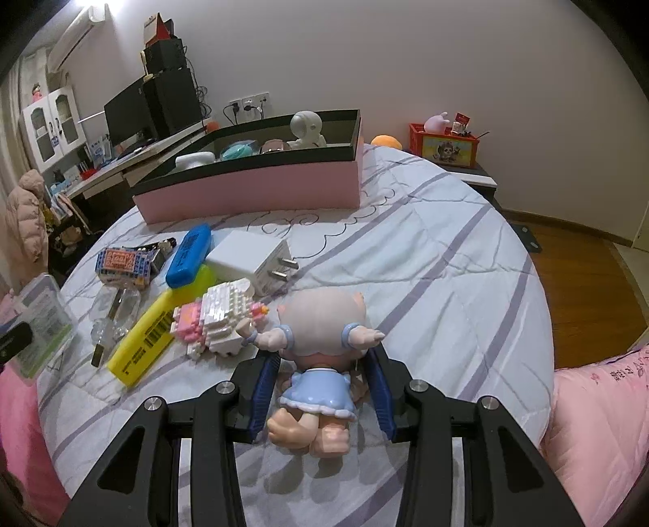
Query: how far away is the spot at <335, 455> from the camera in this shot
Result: 7.1 centimeters.
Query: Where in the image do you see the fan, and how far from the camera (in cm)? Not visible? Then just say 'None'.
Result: None
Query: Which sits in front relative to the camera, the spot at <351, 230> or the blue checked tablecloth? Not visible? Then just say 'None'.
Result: None
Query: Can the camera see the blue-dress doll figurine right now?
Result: Yes.
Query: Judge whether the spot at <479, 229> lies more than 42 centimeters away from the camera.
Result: No.
